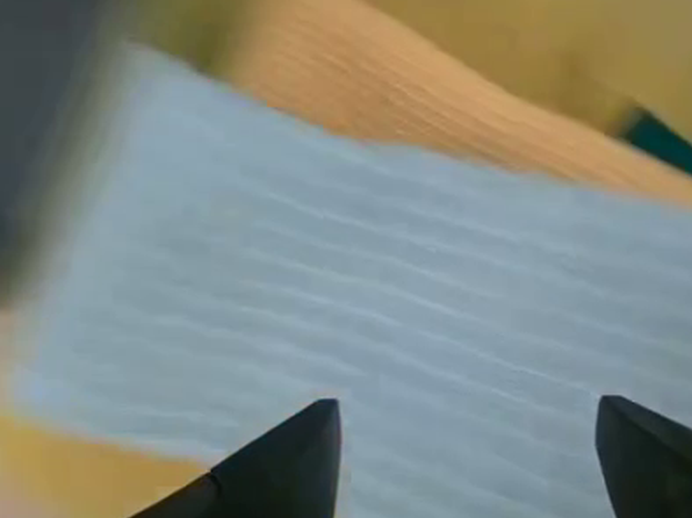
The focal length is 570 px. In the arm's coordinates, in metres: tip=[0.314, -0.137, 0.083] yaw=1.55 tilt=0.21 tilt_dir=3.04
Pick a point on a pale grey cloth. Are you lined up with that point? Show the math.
Pale grey cloth: pixel (443, 329)
Spot straight below the gripper: (452, 380)
Gap right in the picture ≈ -0.002 m
Gap up in the picture ≈ 0.012 m
Picture right, in the arm's axes = (cos(yaw), sin(yaw)) = (cos(1.55), sin(1.55)) = (0.021, 1.000)
Picture up, in the arm's axes = (-sin(yaw), cos(yaw)) = (-1.000, 0.021)
Move = gap right × picture right + gap up × picture up = -0.002 × (0.021, 1.000) + 0.012 × (-1.000, 0.021) = (-0.012, -0.002) m
Target = tip + move = (0.314, -0.137) + (-0.012, -0.002) = (0.302, -0.139) m
Length of the move = √((-0.012)² + (-0.002)²) = 0.012 m
Lined up (within 0.02 m)? 0.012 < 0.02, so yes
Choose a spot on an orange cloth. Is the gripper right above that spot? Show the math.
Orange cloth: pixel (355, 83)
Spot straight below the gripper: (452, 380)
Gap right in the picture ≈ -0.025 m
Gap up in the picture ≈ 0.076 m
Picture right, in the arm's axes = (cos(yaw), sin(yaw)) = (cos(1.55), sin(1.55)) = (0.021, 1.000)
Picture up, in the arm's axes = (-sin(yaw), cos(yaw)) = (-1.000, 0.021)
Move = gap right × picture right + gap up × picture up = -0.025 × (0.021, 1.000) + 0.076 × (-1.000, 0.021) = (-0.077, -0.023) m
Target = tip + move = (0.314, -0.137) + (-0.077, -0.023) = (0.237, -0.160) m
Length of the move = √((-0.077)² + (-0.023)²) = 0.080 m
Lined up (within 0.02 m)? 0.080 ≥ 0.02, so no
